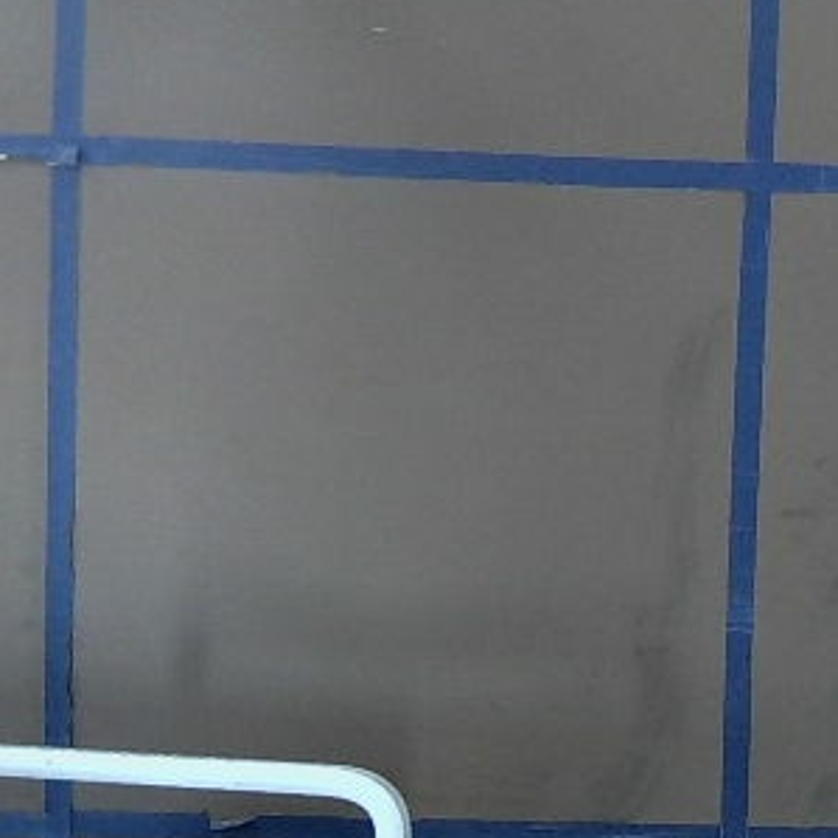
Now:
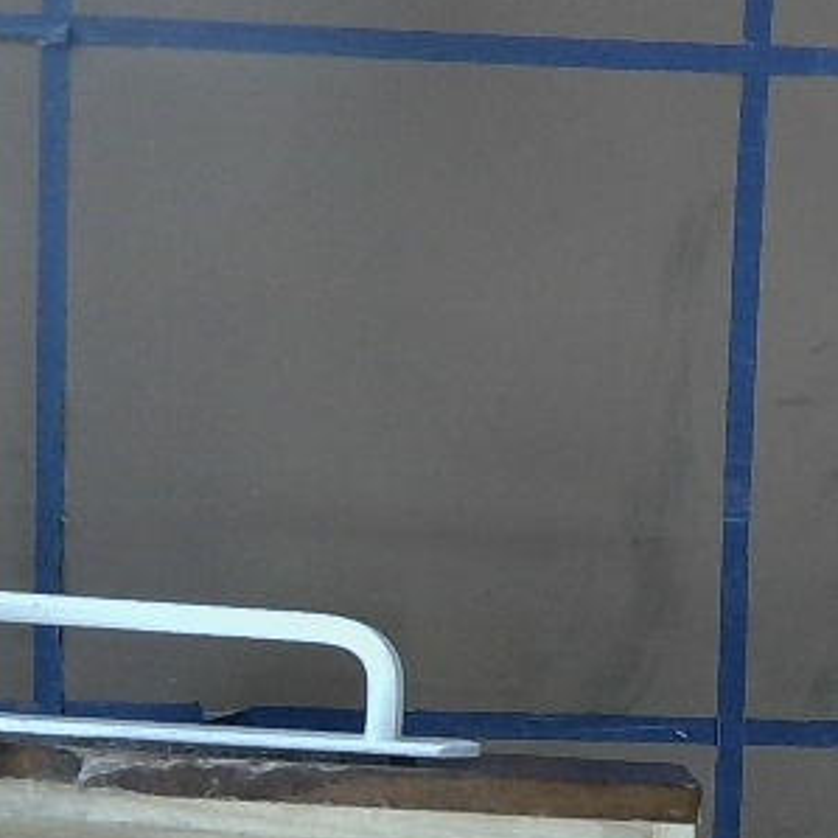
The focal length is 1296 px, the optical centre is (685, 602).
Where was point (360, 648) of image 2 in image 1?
[366, 801]
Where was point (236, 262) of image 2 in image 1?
[244, 378]
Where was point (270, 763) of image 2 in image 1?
out of view
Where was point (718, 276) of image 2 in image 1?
[721, 390]
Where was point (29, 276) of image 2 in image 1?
[40, 393]
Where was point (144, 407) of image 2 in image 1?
[153, 522]
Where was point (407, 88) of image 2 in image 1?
[413, 207]
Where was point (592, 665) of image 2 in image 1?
[596, 774]
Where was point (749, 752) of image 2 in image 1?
out of view
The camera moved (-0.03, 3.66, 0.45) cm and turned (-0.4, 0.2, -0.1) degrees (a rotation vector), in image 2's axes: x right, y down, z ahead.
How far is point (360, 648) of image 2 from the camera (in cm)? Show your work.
Same point in image 1: (366, 801)
Lens distortion: small
Corrected for the turn = (366, 801) rotated by (0.4, -0.2, 0.1) degrees = (361, 791)
Shift in y = 791 - 648 = 143 px
Pixels from centre = 791 - 602 = 189 px
Depth = (focal length · move down - pixels from centre · move ahead) / shift = (1296 · 3.66 - 189 · 0.45) / 143 = (4743.36 - 85.05) / 143 = 4658.31 / 143 = 32.6 cm
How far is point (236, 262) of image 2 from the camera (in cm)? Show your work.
Same point in image 1: (244, 378)
Lens distortion: small
Corrected for the turn = (244, 378) rotated by (0.4, -0.2, 0.1) degrees = (239, 368)
Shift in y = 368 - 262 = 106 px
Pixels from centre = 368 - 602 = -234 px
Depth = (focal length · move down - pixels from centre · move ahead) / shift = (1296 · 3.66 - (-234) · 0.45) / 106 = (4743.36 - (-105.3)) / 106 = 4848.66 / 106 = 45.7 cm
